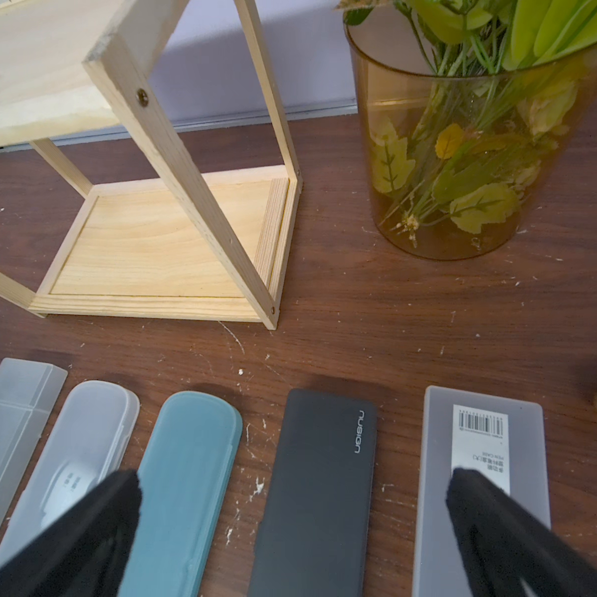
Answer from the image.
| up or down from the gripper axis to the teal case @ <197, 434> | Down. |
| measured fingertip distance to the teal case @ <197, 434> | 208 mm. |
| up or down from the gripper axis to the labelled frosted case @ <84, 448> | Down. |
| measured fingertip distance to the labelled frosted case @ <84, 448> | 290 mm. |
